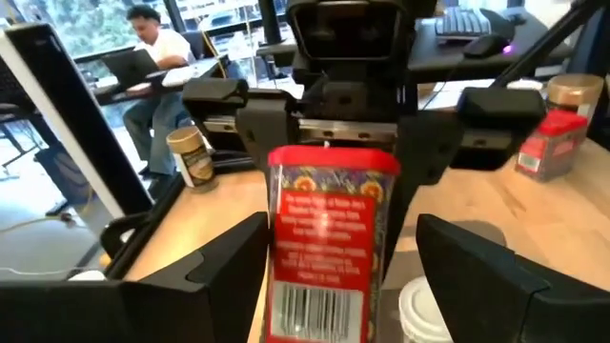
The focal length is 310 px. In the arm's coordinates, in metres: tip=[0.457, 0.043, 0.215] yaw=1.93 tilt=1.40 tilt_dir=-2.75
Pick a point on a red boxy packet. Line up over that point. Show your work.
Red boxy packet: at (331, 182)
Going straight down, the gripper lands at: (336, 228)
Error right in the image ≈ 0.002 m
Error up in the image ≈ 0.002 m
Image right, in the arm's axes = (cos(yaw), sin(yaw)) = (cos(1.93), sin(1.93)) = (-0.352, 0.936)
Image up, in the arm's axes = (-sin(yaw), cos(yaw)) = (-0.936, -0.352)
Move = error right · image right + error up · image up = 0.002 · (-0.352, 0.936) + 0.002 · (-0.936, -0.352) = (-0.003, 0.001) m
Target = tip + move = (0.457, 0.043) + (-0.003, 0.001) = (0.454, 0.044) m
Length of the move = √((-0.003)² + 0.001²) = 0.003 m
Lined up already (within 0.02 m)? 0.003 < 0.02, so yes
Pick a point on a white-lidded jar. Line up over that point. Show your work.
White-lidded jar: at (422, 323)
Going straight down, the gripper lands at: (336, 228)
Error right in the image ≈ 0.040 m
Error up in the image ≈ 0.031 m (measured parallel to the ground, though from here the point appears below the landing spot)
Image right, in the arm's axes = (cos(yaw), sin(yaw)) = (cos(1.93), sin(1.93)) = (-0.352, 0.936)
Image up, in the arm's axes = (-sin(yaw), cos(yaw)) = (-0.936, -0.352)
Move = error right · image right + error up · image up = 0.040 · (-0.352, 0.936) + 0.031 · (-0.936, -0.352) = (-0.043, 0.027) m
Target = tip + move = (0.457, 0.043) + (-0.043, 0.027) = (0.414, 0.070) m
Length of the move = √((-0.043)² + 0.027²) = 0.051 m
Lined up already (within 0.02 m)? 0.051 ≥ 0.02, so no
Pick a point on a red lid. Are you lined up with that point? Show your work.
Red lid: at (291, 155)
Going straight down, the gripper lands at: (336, 228)
Error right in the image ≈ -0.010 m
Error up in the image ≈ 0.010 m
Image right, in the arm's axes = (cos(yaw), sin(yaw)) = (cos(1.93), sin(1.93)) = (-0.352, 0.936)
Image up, in the arm's axes = (-sin(yaw), cos(yaw)) = (-0.936, -0.352)
Move = error right · image right + error up · image up = -0.010 · (-0.352, 0.936) + 0.010 · (-0.936, -0.352) = (-0.006, -0.013) m
Target = tip + move = (0.457, 0.043) + (-0.006, -0.013) = (0.451, 0.030) m
Length of the move = √((-0.006)² + (-0.013)²) = 0.014 m
Lined up (within 0.02 m)? 0.014 < 0.02, so yes
